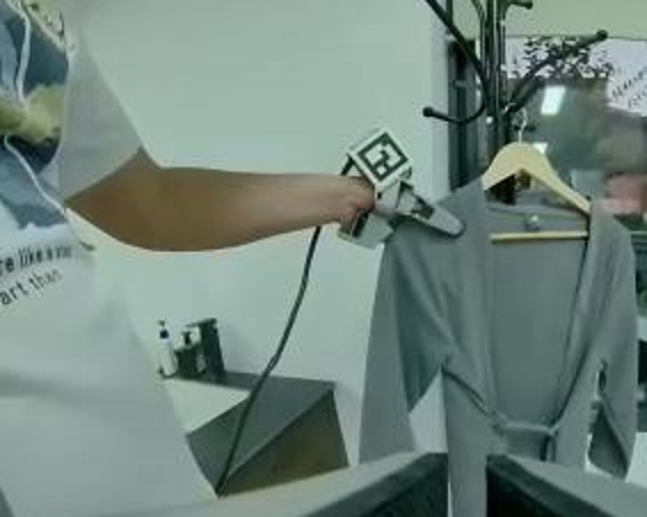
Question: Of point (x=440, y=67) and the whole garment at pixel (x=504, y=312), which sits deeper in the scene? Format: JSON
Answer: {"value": "point (x=440, y=67)"}

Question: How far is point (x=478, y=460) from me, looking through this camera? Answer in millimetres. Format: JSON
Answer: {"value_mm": 482}

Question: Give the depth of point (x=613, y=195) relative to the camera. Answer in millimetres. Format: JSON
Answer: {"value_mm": 771}

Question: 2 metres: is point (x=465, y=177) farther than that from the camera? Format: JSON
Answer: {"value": false}

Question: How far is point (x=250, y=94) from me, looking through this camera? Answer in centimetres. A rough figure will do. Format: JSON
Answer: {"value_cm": 99}

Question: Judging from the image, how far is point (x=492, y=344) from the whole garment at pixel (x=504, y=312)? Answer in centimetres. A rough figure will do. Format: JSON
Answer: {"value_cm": 6}

